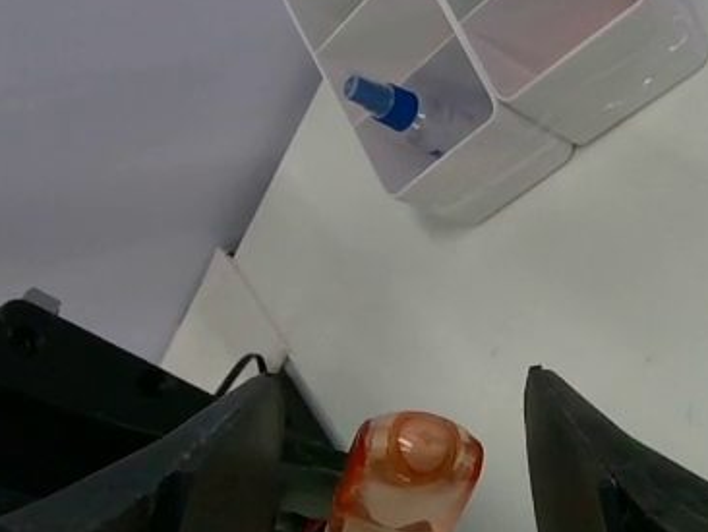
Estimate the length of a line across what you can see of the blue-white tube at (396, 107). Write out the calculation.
Real size ≈ 7.3 cm
Edge pixels: (345, 82), (461, 140)
Size in the image = sqrt((461 - 345)^2 + (140 - 82)^2) = 130 px
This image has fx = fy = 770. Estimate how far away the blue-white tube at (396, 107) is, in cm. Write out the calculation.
Depth = focal length * real size / size in the image = 770 * 7.3 / 130 = 43.2 cm
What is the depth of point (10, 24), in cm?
56.8
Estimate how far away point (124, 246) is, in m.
0.71
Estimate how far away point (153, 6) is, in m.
0.61
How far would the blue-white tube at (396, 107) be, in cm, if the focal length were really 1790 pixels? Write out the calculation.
Depth = focal length * real size / size in the image = 1790 * 7.3 / 130 = 100.5 cm
